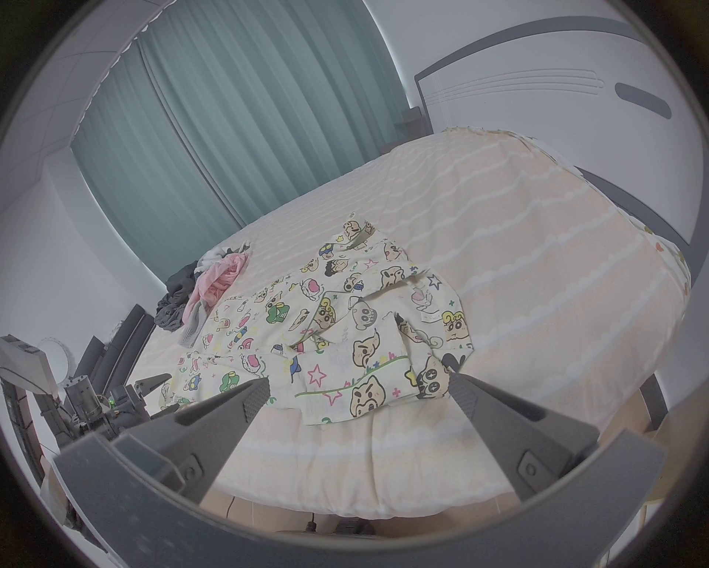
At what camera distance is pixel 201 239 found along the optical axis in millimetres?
1631

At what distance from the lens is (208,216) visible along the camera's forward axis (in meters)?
1.496

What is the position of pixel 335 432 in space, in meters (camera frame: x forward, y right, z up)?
(0.187, -0.021, -0.170)

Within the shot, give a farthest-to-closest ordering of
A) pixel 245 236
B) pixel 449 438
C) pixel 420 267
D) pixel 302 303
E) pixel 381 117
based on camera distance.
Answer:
pixel 381 117, pixel 245 236, pixel 302 303, pixel 420 267, pixel 449 438

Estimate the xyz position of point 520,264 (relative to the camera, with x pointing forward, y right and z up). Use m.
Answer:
(0.212, 0.230, 0.028)

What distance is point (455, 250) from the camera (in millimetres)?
289

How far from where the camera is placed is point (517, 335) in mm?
167

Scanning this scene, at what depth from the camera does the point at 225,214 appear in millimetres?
1511

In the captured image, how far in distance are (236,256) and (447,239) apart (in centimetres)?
74.0

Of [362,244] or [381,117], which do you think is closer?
[362,244]

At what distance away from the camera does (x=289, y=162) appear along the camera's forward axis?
132.6cm

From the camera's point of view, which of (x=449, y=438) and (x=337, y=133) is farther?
(x=337, y=133)

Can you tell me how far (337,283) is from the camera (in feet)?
1.203

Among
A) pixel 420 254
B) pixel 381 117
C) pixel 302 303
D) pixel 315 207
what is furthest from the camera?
pixel 381 117

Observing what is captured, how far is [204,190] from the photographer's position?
133.4cm

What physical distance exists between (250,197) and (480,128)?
168.6 centimetres

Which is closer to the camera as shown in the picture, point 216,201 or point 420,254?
point 420,254

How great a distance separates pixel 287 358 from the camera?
272mm

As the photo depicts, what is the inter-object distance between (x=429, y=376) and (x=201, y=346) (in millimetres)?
533

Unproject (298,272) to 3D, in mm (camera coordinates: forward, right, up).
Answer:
(434, -129, 28)

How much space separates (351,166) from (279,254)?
3.980 ft

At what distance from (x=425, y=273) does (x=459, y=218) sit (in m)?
0.148

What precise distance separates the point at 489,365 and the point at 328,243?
0.405 meters
